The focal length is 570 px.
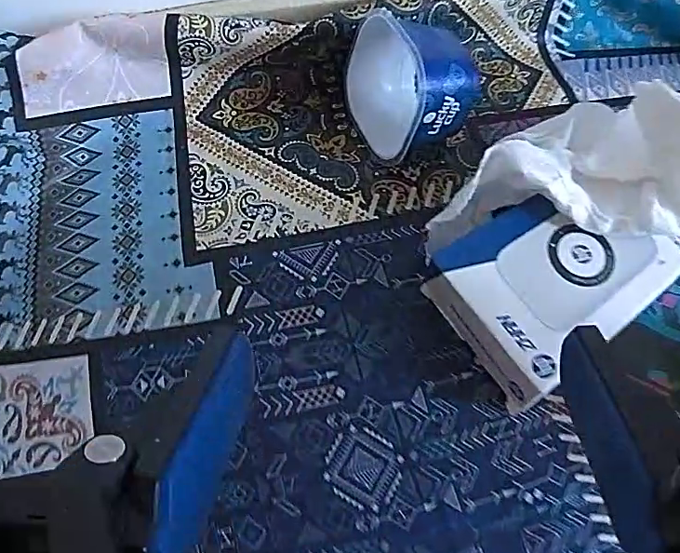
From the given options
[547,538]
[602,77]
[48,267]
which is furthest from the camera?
[602,77]

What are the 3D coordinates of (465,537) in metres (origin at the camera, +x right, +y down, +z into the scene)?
(0.051, 0.116, 0.230)

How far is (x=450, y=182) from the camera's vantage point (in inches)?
12.47

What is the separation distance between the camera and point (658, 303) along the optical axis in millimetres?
281

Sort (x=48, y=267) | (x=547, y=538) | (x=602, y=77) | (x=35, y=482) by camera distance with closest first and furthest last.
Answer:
(x=35, y=482) < (x=547, y=538) < (x=48, y=267) < (x=602, y=77)

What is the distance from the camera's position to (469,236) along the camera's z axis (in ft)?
0.860

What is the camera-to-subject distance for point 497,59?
36.7 cm

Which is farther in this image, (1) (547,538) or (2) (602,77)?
(2) (602,77)

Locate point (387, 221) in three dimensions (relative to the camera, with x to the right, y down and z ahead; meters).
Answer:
(0.025, -0.030, 0.306)

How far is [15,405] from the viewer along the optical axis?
25.2 cm

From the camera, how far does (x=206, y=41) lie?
302 mm

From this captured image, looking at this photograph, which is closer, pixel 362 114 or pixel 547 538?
pixel 547 538

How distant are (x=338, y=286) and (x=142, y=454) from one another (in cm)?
20.8

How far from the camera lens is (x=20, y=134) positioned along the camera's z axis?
0.299 metres

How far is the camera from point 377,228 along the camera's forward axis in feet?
0.992

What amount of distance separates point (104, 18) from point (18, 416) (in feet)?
0.725

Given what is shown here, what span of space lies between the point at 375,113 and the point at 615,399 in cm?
25.1

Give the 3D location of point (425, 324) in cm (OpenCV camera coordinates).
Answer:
(4.1, 2.4, 27.8)

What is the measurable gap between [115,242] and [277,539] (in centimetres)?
17.3

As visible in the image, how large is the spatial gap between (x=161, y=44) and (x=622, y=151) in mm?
262

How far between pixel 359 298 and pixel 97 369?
136 millimetres

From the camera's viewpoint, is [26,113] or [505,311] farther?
[26,113]

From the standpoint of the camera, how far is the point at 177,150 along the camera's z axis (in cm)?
32.5
